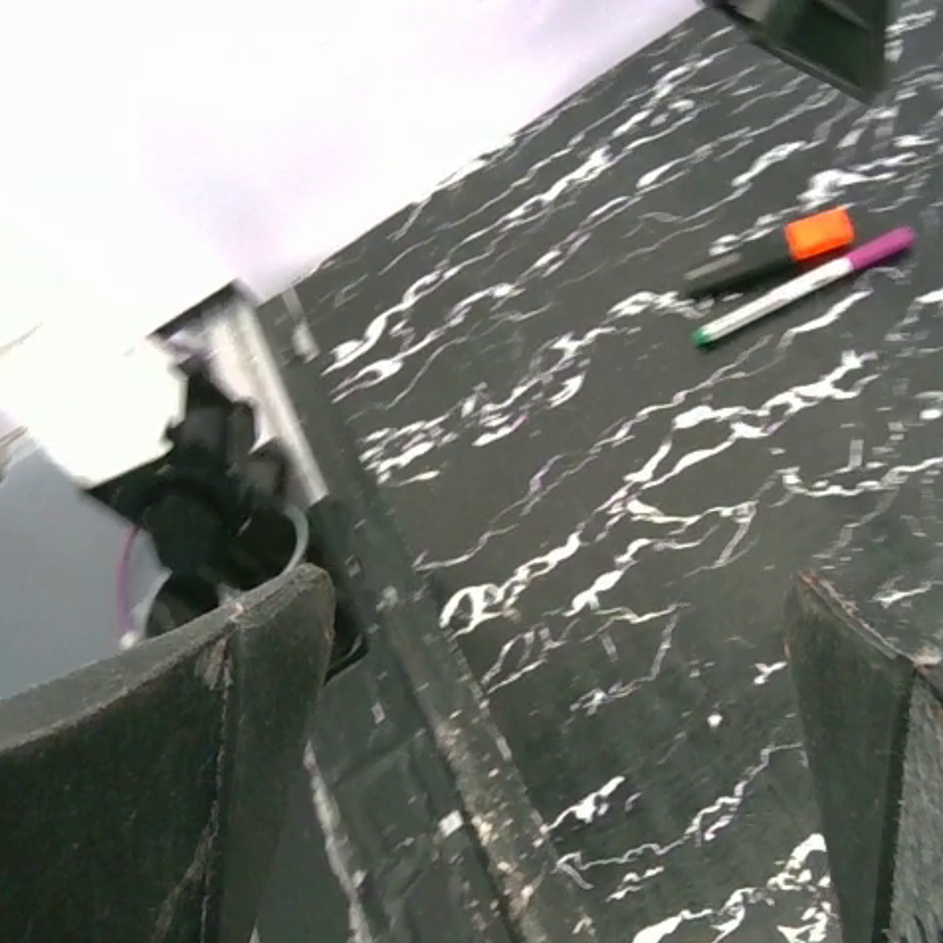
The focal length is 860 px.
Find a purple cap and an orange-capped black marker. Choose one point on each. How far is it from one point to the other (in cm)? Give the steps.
Purple cap: pixel (892, 242), depth ≈ 51.0 cm
Orange-capped black marker: pixel (817, 236), depth ≈ 52.4 cm
Difference across the image ≈ 4.2 cm
Depth difference = 52.4 - 51.0 = 1.4 cm
Straight-line distance = √(difference across the image² + depth difference²) = √(4.2² + 1.4²) = 4.4 cm
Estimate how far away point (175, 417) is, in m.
0.414
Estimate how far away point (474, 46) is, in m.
0.685
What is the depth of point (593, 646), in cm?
44.7
